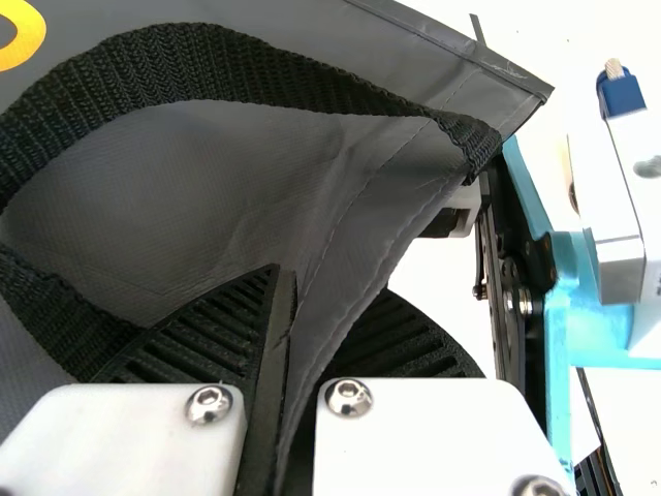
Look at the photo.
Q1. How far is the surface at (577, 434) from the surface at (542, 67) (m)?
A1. 0.526 m.

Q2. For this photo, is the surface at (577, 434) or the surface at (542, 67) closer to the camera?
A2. The surface at (577, 434).

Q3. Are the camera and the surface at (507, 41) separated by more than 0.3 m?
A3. Yes.

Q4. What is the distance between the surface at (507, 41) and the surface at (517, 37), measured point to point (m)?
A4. 0.029 m.

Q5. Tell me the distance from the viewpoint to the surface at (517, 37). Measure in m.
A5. 0.605 m.

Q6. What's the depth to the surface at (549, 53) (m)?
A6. 0.642 m.

